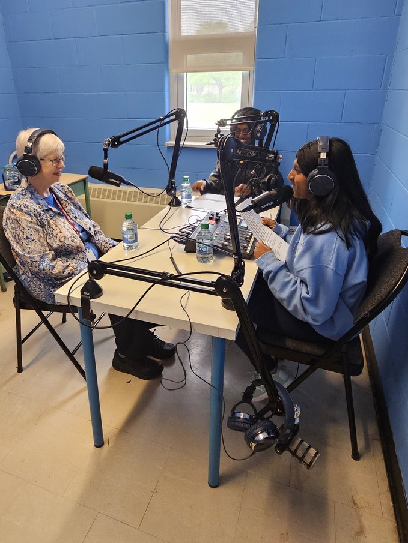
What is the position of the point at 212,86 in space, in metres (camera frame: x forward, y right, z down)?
(2.61, 0.07, -1.49)

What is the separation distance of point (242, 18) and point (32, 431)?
2821 millimetres

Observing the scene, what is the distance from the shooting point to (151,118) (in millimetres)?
2758

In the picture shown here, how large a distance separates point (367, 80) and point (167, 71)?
1458 millimetres

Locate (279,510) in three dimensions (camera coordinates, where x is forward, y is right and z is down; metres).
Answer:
(1.33, 0.27, 0.85)

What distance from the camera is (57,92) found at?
285cm

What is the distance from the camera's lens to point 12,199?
4.98ft

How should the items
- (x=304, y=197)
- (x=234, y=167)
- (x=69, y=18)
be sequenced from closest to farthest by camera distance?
(x=234, y=167) < (x=304, y=197) < (x=69, y=18)

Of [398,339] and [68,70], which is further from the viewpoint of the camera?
[68,70]

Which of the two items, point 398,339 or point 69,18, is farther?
point 69,18

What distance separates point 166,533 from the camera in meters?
1.24

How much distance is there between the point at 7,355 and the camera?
1967 millimetres

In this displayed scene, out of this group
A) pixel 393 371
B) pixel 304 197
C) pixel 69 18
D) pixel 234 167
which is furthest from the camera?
pixel 69 18

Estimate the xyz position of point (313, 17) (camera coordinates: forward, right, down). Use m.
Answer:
(2.13, 0.72, -1.67)

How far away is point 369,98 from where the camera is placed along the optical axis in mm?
2250

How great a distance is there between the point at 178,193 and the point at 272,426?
1899mm

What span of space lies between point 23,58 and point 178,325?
10.1ft

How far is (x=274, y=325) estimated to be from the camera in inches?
55.3

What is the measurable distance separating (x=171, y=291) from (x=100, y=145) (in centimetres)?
229

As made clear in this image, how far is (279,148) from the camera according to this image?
2549mm

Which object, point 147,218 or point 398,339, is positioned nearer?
point 398,339

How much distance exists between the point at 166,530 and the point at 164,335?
106 centimetres

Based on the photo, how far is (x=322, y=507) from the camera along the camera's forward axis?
1.34m
